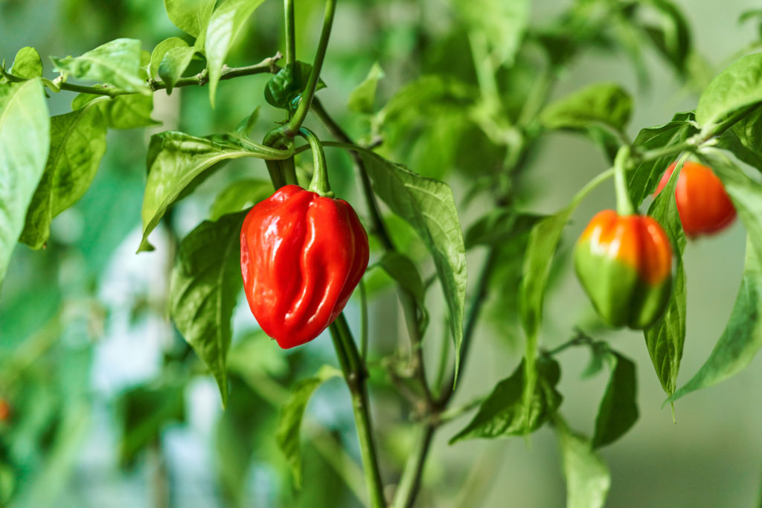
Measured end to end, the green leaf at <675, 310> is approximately 0.063 meters.
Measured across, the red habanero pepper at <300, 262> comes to 0.036 meters.
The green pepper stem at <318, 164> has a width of 0.003 meters.
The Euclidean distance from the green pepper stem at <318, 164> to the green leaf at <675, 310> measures 0.111 meters.
